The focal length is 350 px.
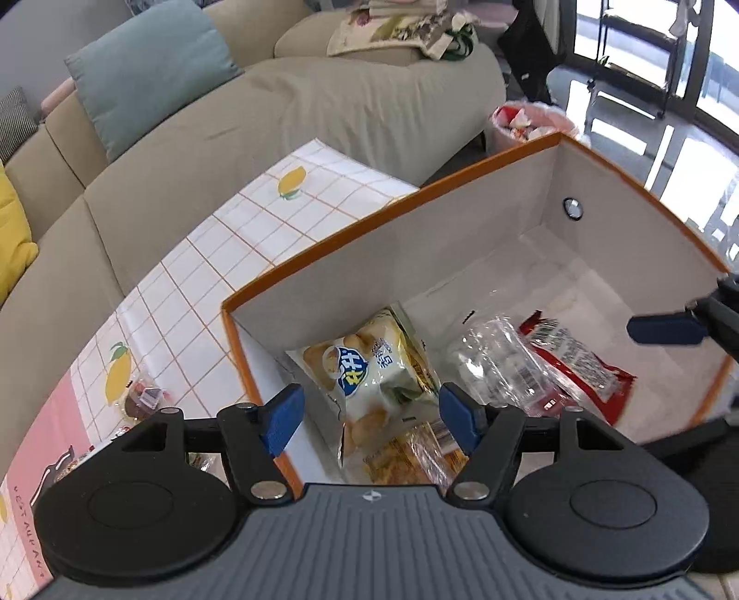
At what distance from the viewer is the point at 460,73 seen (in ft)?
2.152

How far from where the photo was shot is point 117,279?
1.448 ft

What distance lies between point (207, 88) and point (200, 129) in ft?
0.911

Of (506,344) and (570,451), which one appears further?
(506,344)

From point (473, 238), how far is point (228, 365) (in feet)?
0.818

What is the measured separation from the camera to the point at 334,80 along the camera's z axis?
1.956 ft

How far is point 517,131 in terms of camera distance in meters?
0.714

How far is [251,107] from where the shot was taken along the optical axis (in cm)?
57.7

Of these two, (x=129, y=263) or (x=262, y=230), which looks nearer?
(x=262, y=230)

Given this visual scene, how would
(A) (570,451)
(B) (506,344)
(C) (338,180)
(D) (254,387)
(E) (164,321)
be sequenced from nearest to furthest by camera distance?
1. (A) (570,451)
2. (D) (254,387)
3. (B) (506,344)
4. (E) (164,321)
5. (C) (338,180)

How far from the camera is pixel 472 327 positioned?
249 millimetres

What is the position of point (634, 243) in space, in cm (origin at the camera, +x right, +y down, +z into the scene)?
(21.8, -5.4, 22.0)

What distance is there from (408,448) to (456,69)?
2.661 feet

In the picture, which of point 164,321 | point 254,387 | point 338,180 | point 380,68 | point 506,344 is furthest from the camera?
point 380,68

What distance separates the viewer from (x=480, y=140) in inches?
32.40

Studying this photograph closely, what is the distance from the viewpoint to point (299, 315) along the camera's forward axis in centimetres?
23.2

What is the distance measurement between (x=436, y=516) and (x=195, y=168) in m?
0.616

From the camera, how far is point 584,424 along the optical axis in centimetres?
8.0

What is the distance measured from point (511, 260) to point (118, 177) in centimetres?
81.6

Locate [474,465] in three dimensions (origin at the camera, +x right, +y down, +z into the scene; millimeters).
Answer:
(23, 35, 69)

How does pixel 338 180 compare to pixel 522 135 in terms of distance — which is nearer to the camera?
pixel 338 180

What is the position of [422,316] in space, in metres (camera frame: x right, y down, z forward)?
(0.044, 0.006, 0.290)

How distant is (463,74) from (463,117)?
114mm
